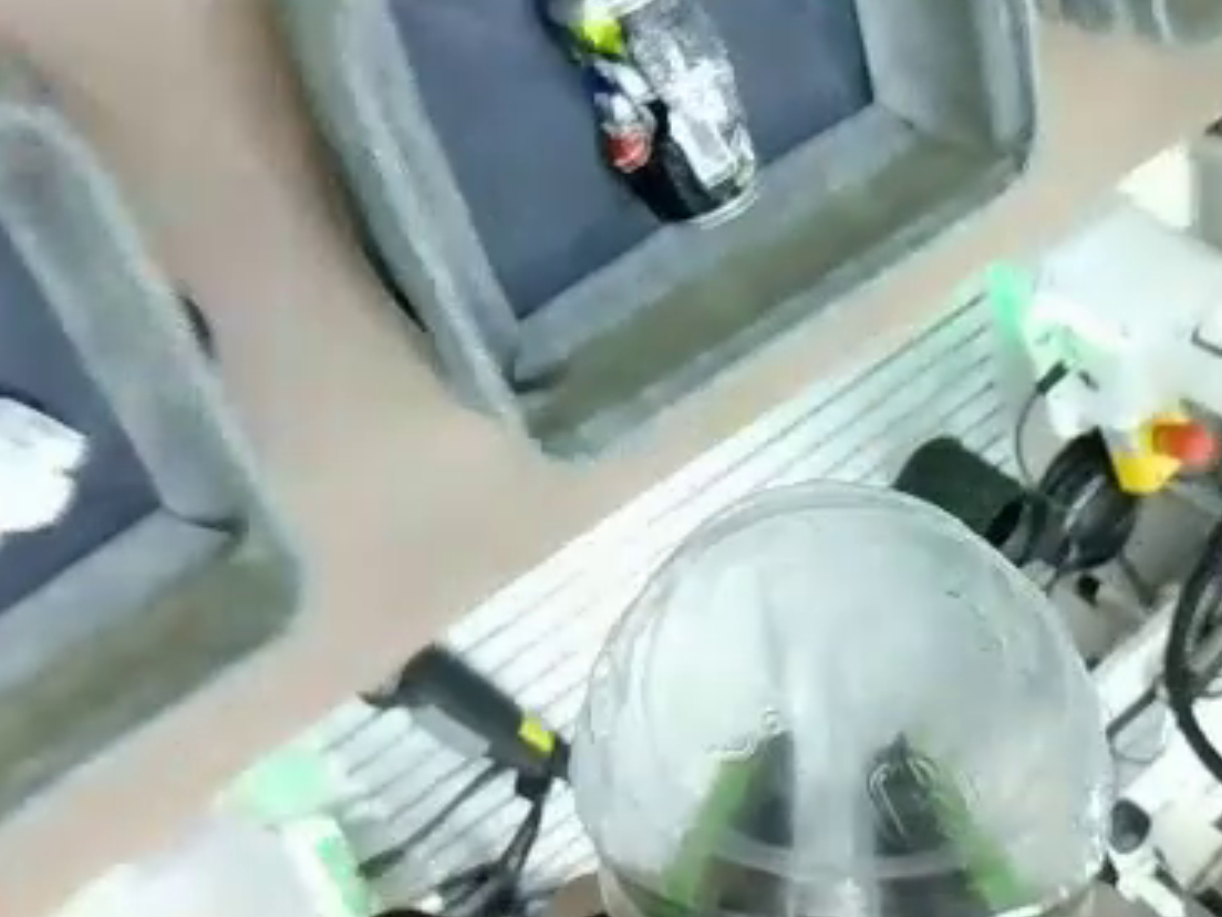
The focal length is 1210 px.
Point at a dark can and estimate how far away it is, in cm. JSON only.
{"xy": [645, 44], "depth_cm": 43.3}
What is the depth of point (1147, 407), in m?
0.94
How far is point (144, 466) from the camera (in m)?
0.42
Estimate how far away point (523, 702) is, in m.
0.83
